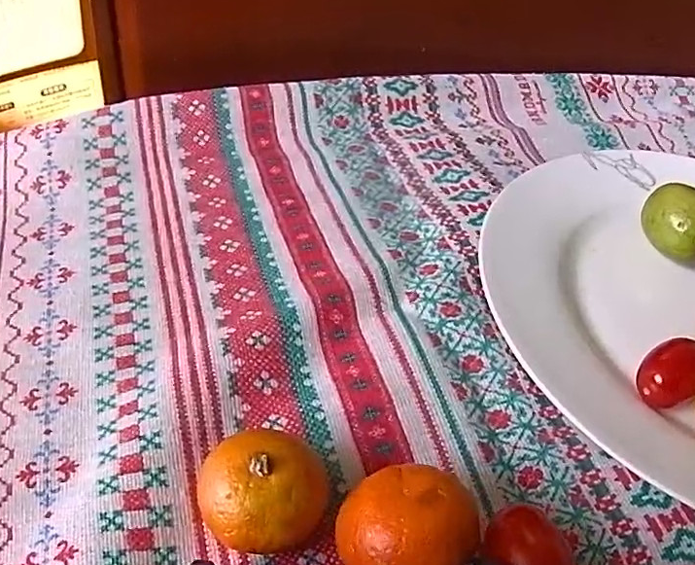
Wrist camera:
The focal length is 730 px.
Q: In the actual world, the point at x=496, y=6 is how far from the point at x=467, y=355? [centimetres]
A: Around 21.6 centimetres.
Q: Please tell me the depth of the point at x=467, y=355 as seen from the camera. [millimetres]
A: Around 225 millimetres.
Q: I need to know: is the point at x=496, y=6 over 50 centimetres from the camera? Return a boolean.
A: False
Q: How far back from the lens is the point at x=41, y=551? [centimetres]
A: Around 16.2 centimetres.
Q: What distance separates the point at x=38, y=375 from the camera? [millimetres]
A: Around 212 millimetres.
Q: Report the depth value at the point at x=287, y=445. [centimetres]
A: Around 16.6 centimetres.
